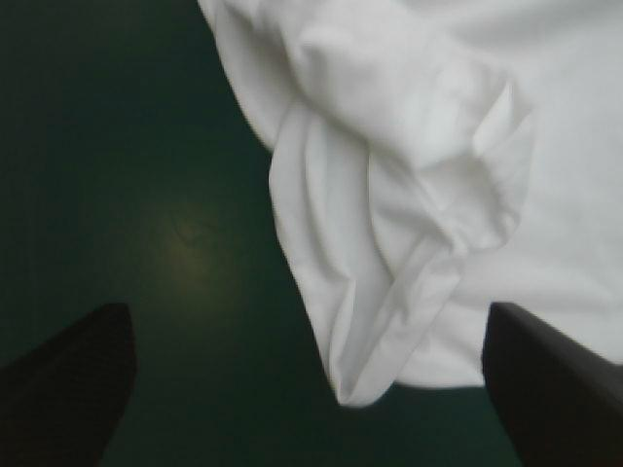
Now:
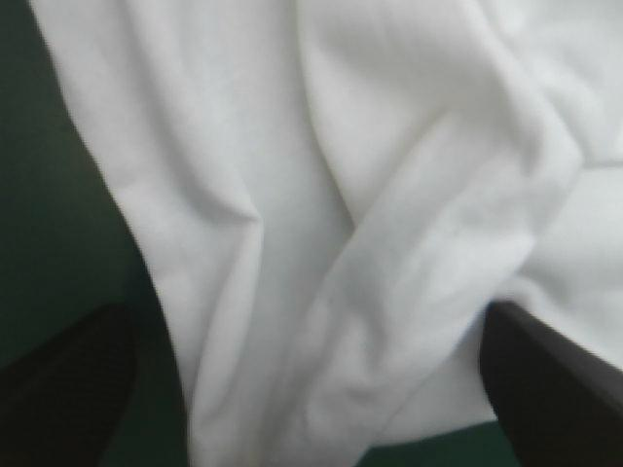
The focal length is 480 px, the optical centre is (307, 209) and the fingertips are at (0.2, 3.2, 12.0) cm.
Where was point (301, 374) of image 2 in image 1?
[377, 335]
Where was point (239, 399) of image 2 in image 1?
[351, 357]
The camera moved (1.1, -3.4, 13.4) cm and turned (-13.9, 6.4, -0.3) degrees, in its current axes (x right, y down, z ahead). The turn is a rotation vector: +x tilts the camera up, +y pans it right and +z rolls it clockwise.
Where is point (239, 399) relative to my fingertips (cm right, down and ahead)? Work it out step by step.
Same point in image 1: (351, 357)
Lens distortion: small
Without the rotation = (351, 357) rotated by (13.9, -6.4, 0.3) degrees = (296, 236)
Parallax in y = 236 - 399 = -163 px
Pixels from centre = 236 - 209 = 27 px
Depth = (focal length * move down - pixels from centre * move ahead) / parallax = (480 * (-3.4) - 27 * 13.4) / (-163) = (-1632 - 361.8) / (-163) = -1993.8 / (-163) = 12.2 cm
Right of the camera = (x - centre x) * depth / focal length = (239 - 307) * 12.2 / 480 = -1.7 cm
Down from the camera = (y - centre y) * depth / focal length = (399 - 209) * 12.2 / 480 = 4.8 cm
From the fingertips = (right, down, depth) - fingertips = (-1.7, 4.8, 12.2) - (0.2, 3.2, 12.0) = (-1.9, 1.6, 0.2) cm
Would closing now pinch that exact spot? maybe
